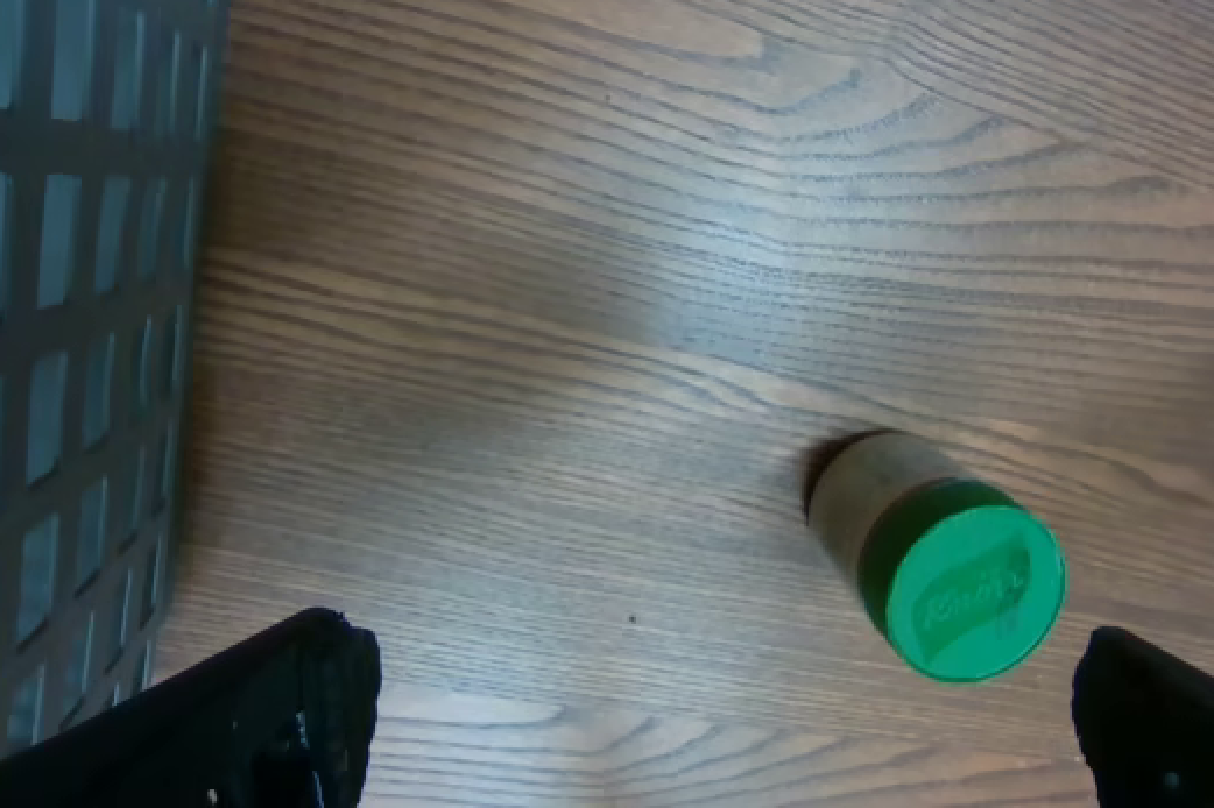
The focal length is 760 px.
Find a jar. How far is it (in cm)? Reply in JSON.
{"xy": [944, 553], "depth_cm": 24.5}
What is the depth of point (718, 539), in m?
0.321
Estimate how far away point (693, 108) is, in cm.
27.9
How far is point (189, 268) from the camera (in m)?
0.228
